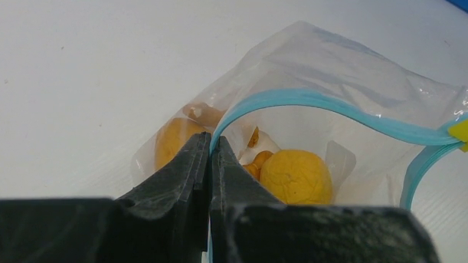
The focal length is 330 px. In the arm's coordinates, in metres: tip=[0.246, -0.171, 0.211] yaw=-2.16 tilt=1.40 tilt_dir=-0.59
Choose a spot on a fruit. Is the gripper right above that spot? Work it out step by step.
Fruit: pixel (295, 176)
Where the gripper would land: (213, 220)
Error right in the picture ≈ 0.063 m
Error up in the picture ≈ 0.018 m
Picture right, in the arm's axes = (cos(yaw), sin(yaw)) = (cos(-2.16), sin(-2.16)) = (-0.556, -0.831)
Picture up, in the arm's axes = (-sin(yaw), cos(yaw)) = (0.831, -0.556)
Move = error right × picture right + error up × picture up = 0.063 × (-0.556, -0.831) + 0.018 × (0.831, -0.556) = (-0.020, -0.062) m
Goal = tip + move = (0.246, -0.171) + (-0.020, -0.062) = (0.226, -0.233) m
Distance to move = √((-0.020)² + (-0.062)²) = 0.065 m
Lined up (within 0.02 m)? 0.065 ≥ 0.02, so no
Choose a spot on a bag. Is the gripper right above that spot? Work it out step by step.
Bag: pixel (346, 80)
Where the gripper would land: (213, 220)
Error right in the picture ≈ 0.151 m
Error up in the picture ≈ 0.155 m
Picture right, in the arm's axes = (cos(yaw), sin(yaw)) = (cos(-2.16), sin(-2.16)) = (-0.556, -0.831)
Picture up, in the arm's axes = (-sin(yaw), cos(yaw)) = (0.831, -0.556)
Move = error right × picture right + error up × picture up = 0.151 × (-0.556, -0.831) + 0.155 × (0.831, -0.556) = (0.045, -0.212) m
Goal = tip + move = (0.246, -0.171) + (0.045, -0.212) = (0.291, -0.383) m
Distance to move = √(0.045² + (-0.212)²) = 0.217 m
Lined up (within 0.02 m)? 0.217 ≥ 0.02, so no
